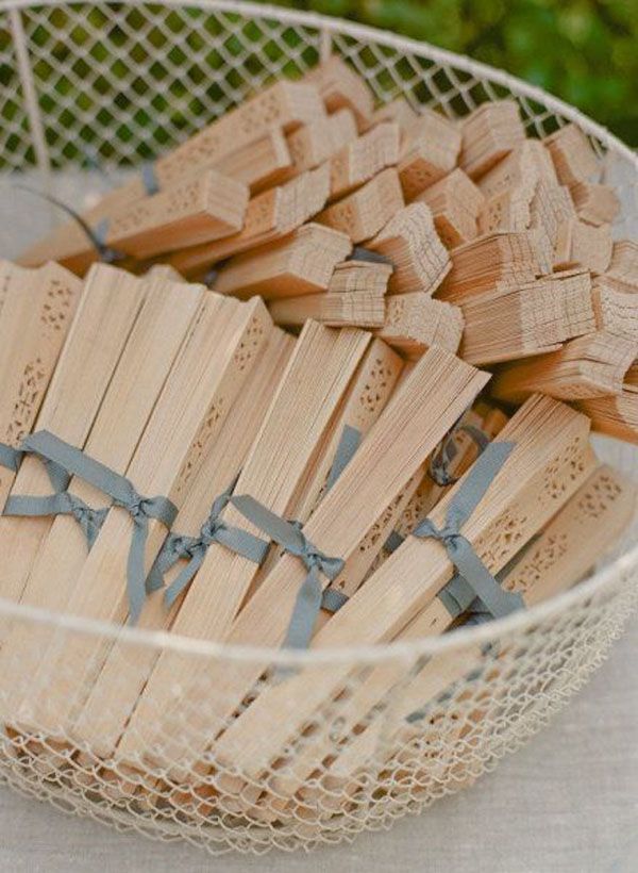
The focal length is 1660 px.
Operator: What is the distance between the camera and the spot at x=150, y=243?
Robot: The camera is separated from the spot at x=150, y=243 by 76 cm.
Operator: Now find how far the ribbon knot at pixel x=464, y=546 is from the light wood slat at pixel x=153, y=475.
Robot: The estimated distance from the ribbon knot at pixel x=464, y=546 to the light wood slat at pixel x=153, y=475 is 13 cm.
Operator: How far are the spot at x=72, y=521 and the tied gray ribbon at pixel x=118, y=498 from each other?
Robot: As the crow flies, the spot at x=72, y=521 to the tied gray ribbon at pixel x=118, y=498 is 2 cm.
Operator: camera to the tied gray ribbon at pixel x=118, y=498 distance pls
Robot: Relative to the camera, the tied gray ribbon at pixel x=118, y=498 sits at a depth of 66 cm.
